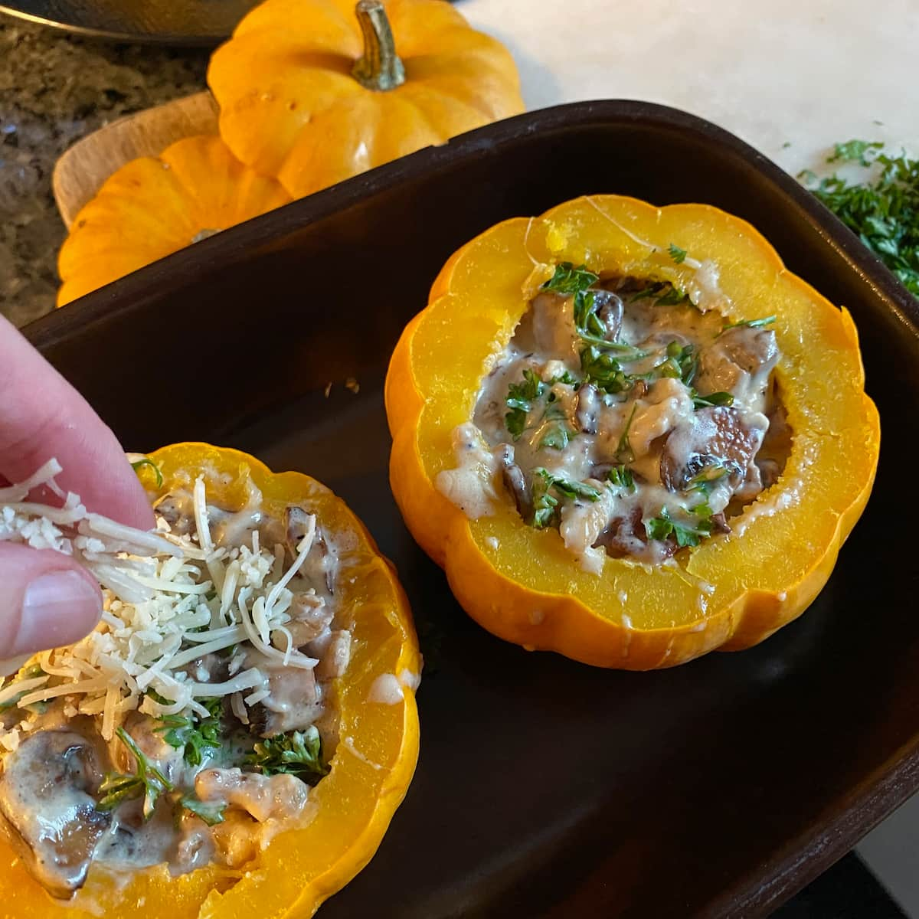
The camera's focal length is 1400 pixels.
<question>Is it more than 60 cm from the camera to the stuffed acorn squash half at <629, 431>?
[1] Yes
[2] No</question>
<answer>[2]</answer>
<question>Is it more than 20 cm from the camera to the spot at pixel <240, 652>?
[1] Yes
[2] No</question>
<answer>[1]</answer>
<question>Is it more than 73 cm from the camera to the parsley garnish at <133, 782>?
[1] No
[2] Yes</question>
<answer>[1]</answer>
